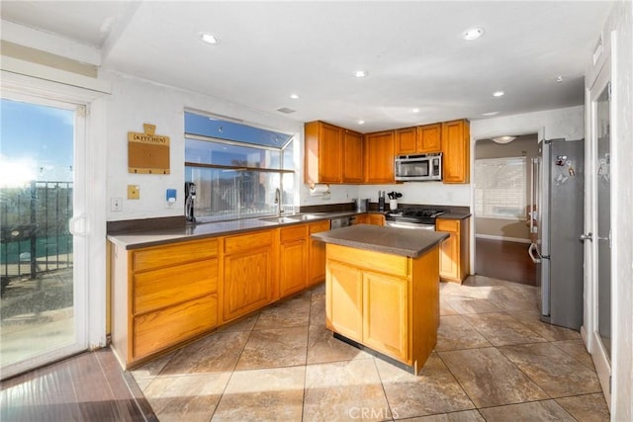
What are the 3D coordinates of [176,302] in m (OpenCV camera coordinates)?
(-1.09, 0.72, 2.18)

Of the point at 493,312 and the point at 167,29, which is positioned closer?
the point at 167,29

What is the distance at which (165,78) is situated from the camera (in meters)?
2.51

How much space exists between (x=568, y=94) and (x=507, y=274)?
8.25 ft

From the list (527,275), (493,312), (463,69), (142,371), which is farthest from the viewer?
(527,275)

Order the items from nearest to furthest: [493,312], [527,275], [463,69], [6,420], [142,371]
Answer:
[6,420] → [142,371] → [463,69] → [493,312] → [527,275]

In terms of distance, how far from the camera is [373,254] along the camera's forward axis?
2033 millimetres

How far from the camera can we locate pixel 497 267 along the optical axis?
14.9 ft

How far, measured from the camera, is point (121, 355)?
210 cm

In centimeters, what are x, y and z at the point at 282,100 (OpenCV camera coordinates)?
(-38, -125, 315)

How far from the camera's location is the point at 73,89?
6.92ft

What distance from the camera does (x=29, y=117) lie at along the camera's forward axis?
6.61ft

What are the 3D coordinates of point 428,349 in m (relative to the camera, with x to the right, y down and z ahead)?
(0.85, 1.05, 2.12)

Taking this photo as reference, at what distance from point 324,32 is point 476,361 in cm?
255

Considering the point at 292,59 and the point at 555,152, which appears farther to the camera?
the point at 555,152

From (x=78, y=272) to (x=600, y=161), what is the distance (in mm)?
3963

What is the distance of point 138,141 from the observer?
249 centimetres

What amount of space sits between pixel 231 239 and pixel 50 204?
4.46ft

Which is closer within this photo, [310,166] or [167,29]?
[167,29]

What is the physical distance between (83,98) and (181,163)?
88 centimetres

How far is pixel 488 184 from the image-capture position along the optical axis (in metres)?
6.86

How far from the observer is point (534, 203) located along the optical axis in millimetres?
3152

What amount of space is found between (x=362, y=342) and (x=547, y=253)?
2.03m
